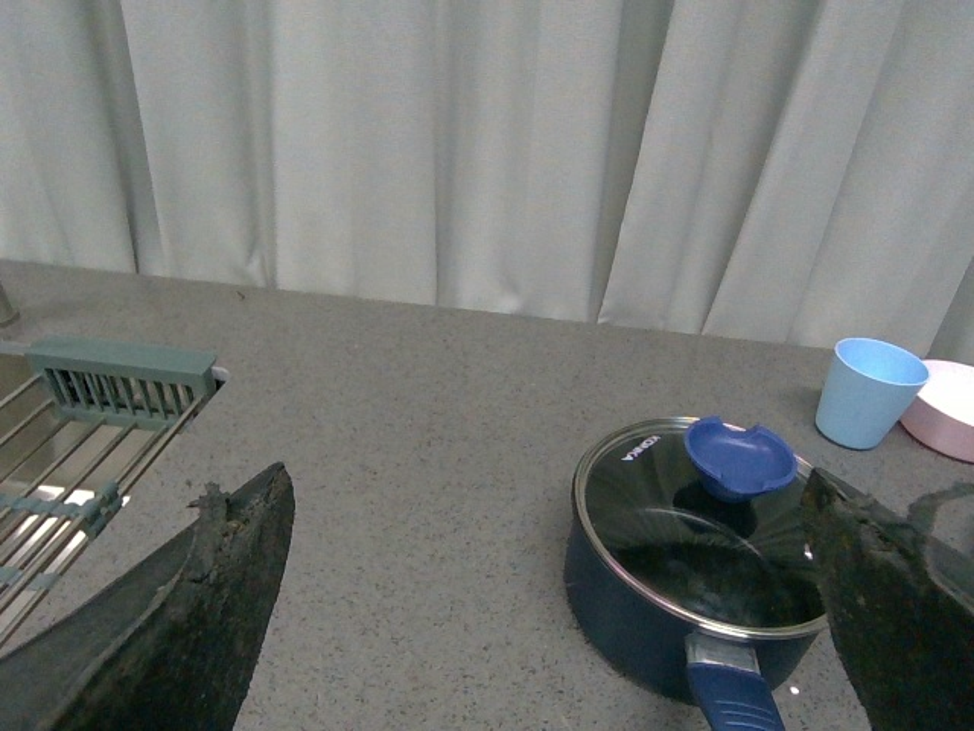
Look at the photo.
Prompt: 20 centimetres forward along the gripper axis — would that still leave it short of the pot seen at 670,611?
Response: No

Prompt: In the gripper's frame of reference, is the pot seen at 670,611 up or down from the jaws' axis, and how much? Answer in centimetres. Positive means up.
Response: -19.0

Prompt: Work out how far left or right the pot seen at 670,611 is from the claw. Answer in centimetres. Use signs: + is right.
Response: 8.4

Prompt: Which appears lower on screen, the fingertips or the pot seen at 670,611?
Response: The pot seen at 670,611

